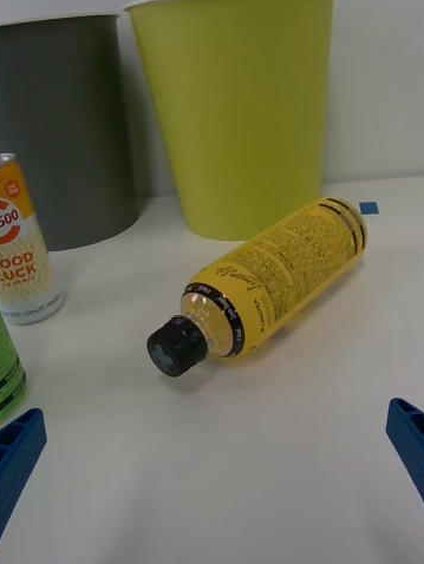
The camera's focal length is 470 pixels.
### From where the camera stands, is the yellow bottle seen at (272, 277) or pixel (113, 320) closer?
The yellow bottle seen at (272, 277)

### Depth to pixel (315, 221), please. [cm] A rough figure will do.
About 35 cm

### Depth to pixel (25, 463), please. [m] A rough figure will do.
About 0.14 m

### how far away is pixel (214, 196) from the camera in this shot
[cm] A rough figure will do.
About 47 cm

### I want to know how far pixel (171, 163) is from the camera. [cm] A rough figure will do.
About 49 cm

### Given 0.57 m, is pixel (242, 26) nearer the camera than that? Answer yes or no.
Yes

